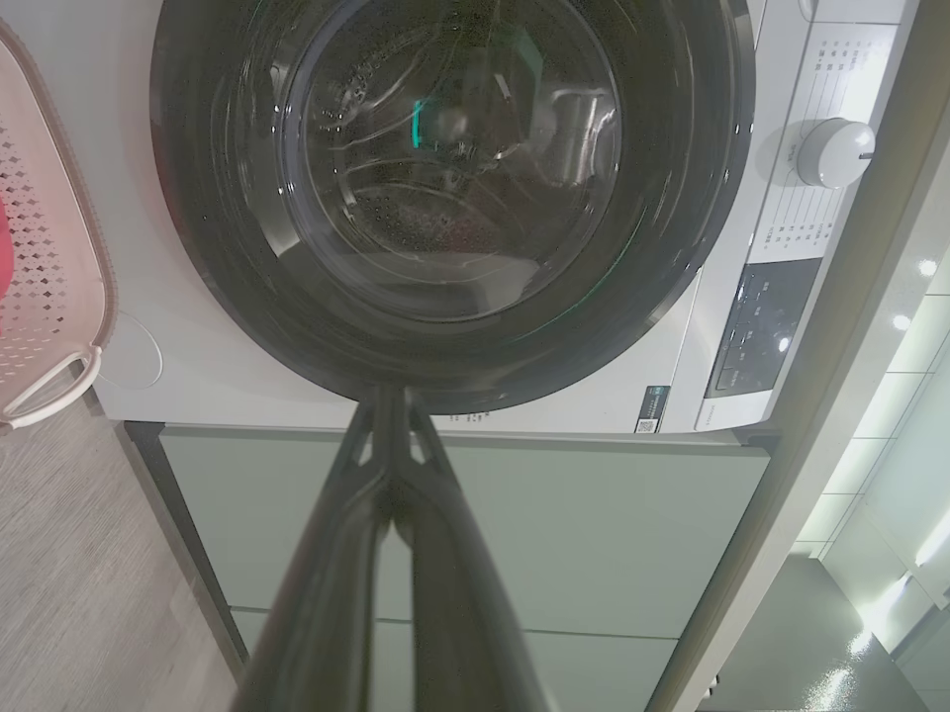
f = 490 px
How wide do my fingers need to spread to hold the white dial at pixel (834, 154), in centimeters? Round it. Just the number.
6
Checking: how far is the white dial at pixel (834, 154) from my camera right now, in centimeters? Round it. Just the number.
39
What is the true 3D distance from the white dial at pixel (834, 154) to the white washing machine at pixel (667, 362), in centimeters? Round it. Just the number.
23
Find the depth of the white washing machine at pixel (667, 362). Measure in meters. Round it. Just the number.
0.52
